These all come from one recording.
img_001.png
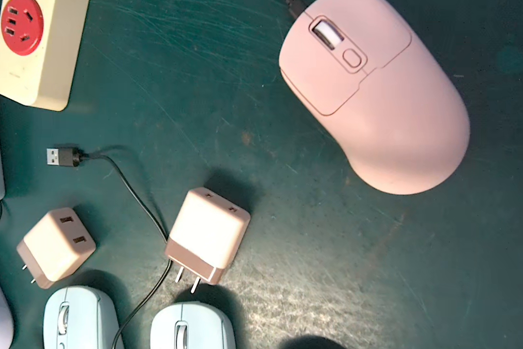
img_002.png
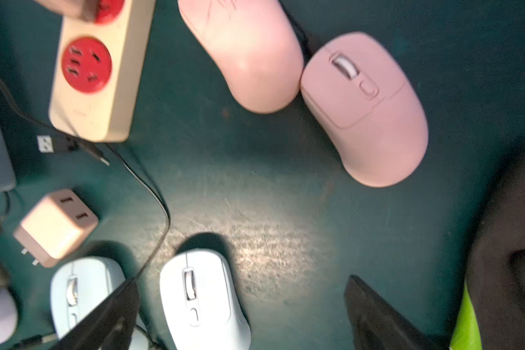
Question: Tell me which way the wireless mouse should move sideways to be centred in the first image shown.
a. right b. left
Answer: b

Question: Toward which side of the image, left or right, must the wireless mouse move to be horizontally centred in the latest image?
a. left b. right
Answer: a

